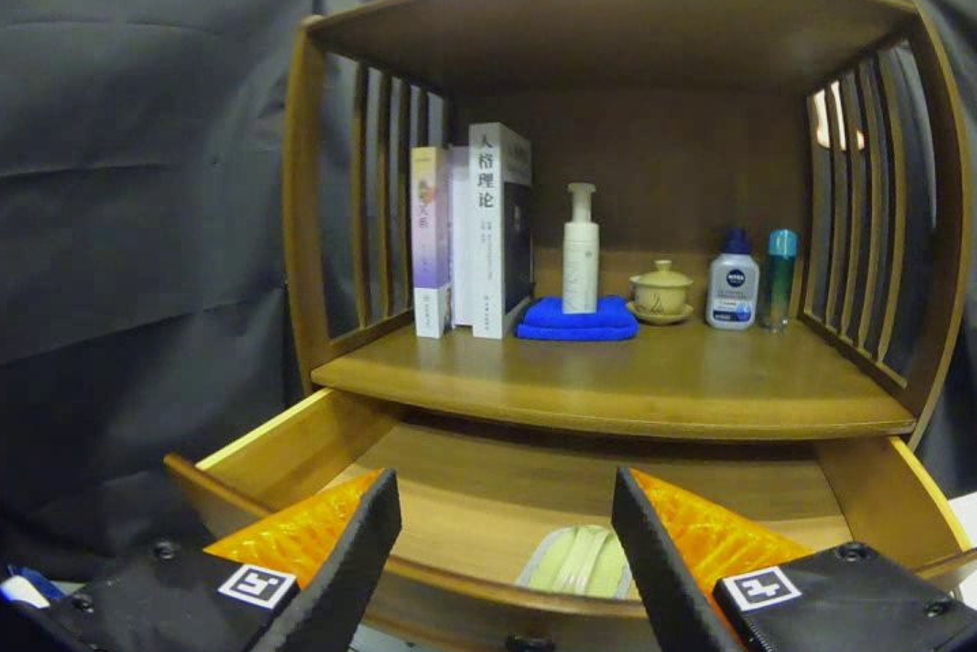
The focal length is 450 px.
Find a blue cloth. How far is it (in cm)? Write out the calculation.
Pixel: (547, 325)
Opposite edges: (522, 318), (634, 318)
Size in pixels = 634 − 522 = 112 px
True size ≈ 12.4 cm
Distance from the camera = focal length × true size / size in pixels = 450 × 12.4 / 112 = 49.8 cm
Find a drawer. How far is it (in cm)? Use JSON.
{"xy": [499, 482], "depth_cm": 38.9}
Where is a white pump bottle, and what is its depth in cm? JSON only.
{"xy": [578, 232], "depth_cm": 52.7}
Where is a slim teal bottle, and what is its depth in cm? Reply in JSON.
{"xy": [784, 243], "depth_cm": 46.5}
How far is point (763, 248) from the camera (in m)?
0.552
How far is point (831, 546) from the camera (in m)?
0.239
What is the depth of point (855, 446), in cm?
29.5
